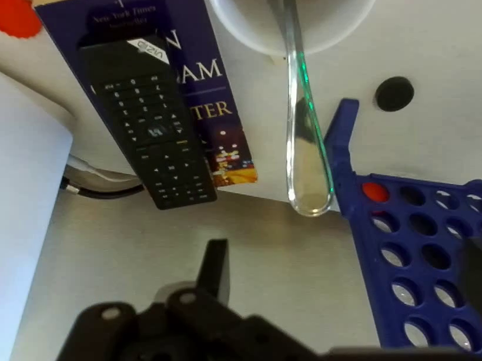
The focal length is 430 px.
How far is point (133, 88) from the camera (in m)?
0.281
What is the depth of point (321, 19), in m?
0.225
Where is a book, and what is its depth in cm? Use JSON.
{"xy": [89, 13], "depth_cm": 26.7}
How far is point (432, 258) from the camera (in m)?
0.339
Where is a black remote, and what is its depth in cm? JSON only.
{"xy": [131, 74], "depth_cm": 27.2}
